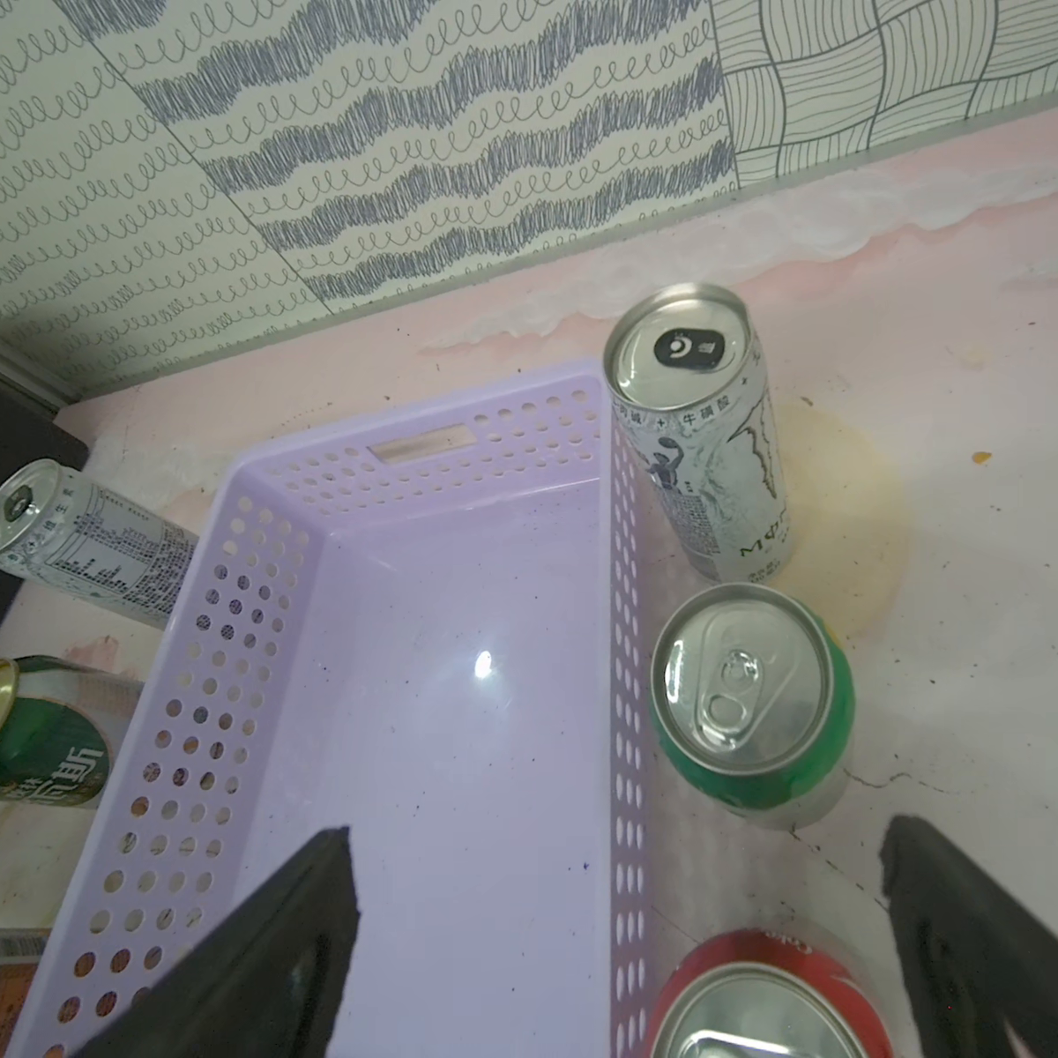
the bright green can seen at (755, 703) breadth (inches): 2.3
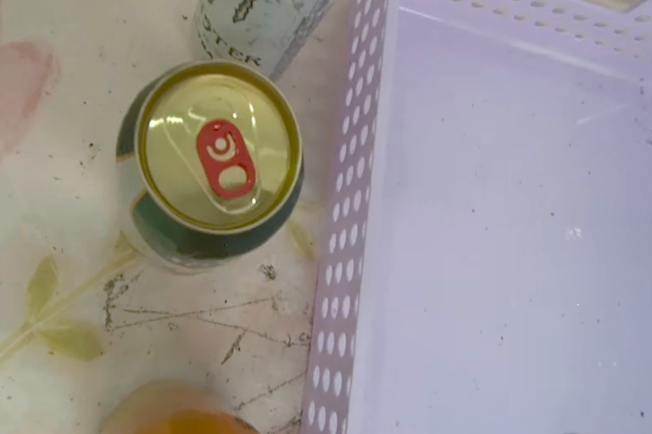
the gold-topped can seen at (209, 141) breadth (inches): 2.3
